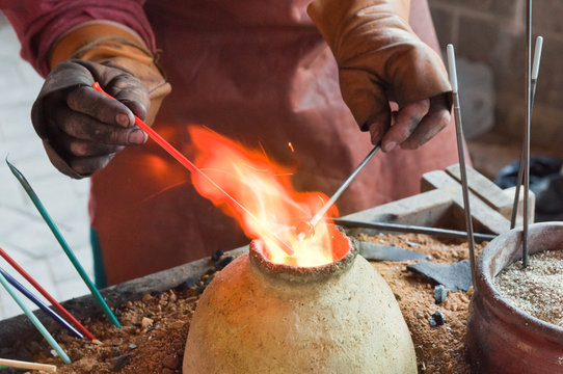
Distance of the vertical metal rod at pixel column 462, row 156 from camera < 50 cm? Reply YES or NO.
NO

What depth does the camera see point column 425, row 121 at, in centimeters? Leave out the unit.
112.6

So how far away from us is the red glass rod at pixel column 197, row 171 in this picture, in centimeters? Leave out the unit.
83.8

I wonder if point column 271, row 282 is further away from the camera than point column 184, row 64. Reply YES or NO.
NO

Find out if point column 131, row 87 is farther than 200 cm from the camera
Reply YES or NO.
NO

